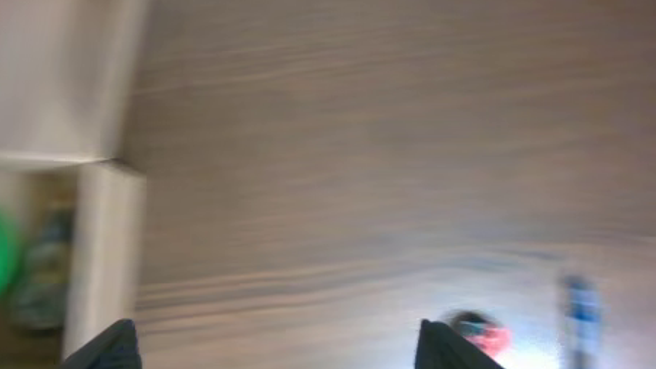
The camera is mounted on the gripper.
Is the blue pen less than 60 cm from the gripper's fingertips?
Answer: Yep.
